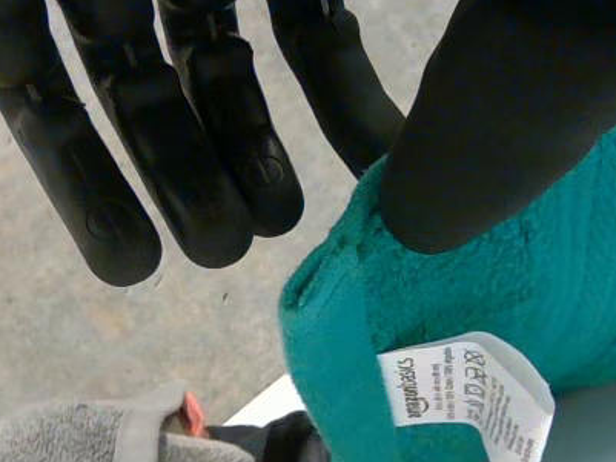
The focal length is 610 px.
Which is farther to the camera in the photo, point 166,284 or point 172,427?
point 166,284

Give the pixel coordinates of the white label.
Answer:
(467, 398)

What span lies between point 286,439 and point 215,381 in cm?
28.5

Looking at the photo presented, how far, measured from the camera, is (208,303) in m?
0.588

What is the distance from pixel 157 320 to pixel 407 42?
1.274 feet

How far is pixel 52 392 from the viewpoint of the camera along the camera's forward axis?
0.546 m

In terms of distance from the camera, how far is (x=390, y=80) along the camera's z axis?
2.131ft

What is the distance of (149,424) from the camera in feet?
0.879

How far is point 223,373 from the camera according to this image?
0.589m

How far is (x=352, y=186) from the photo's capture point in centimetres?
63.4

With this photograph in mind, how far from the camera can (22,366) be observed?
539mm

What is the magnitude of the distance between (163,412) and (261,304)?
0.317 metres

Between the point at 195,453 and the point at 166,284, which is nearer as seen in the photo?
the point at 195,453

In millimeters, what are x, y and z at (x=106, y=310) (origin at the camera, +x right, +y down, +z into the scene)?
(-191, 76, 561)

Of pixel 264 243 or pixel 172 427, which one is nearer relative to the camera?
pixel 172 427

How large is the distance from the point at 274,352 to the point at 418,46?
356mm

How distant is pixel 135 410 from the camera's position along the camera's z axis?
27.7 cm

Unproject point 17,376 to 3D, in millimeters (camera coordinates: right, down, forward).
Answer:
(-269, 135, 538)
